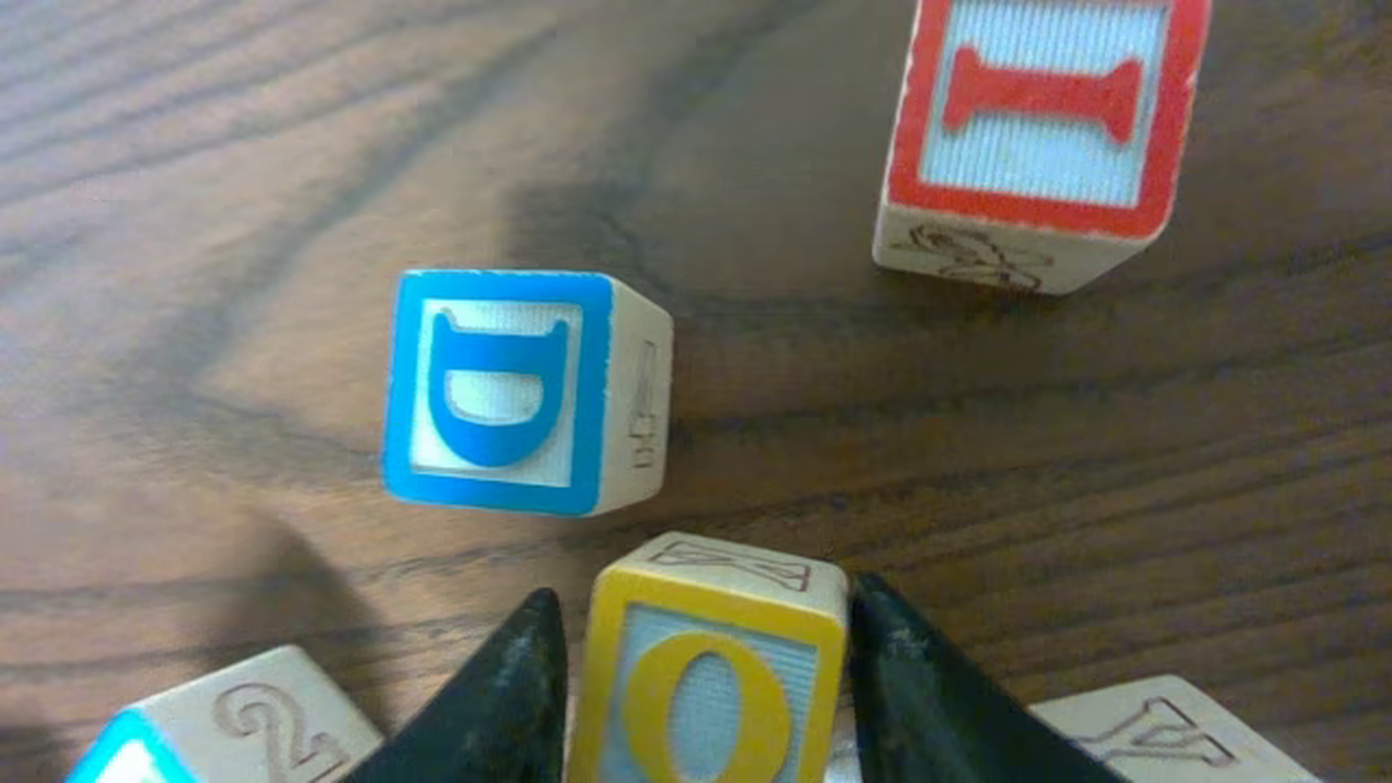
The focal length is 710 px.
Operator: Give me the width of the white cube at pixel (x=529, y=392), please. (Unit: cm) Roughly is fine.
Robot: 4 centimeters
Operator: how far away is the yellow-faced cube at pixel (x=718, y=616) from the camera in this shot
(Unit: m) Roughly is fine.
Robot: 0.08 meters
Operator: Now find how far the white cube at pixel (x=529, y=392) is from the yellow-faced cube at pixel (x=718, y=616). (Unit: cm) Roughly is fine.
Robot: 4 centimeters
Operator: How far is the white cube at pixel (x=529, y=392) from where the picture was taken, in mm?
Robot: 88 millimeters
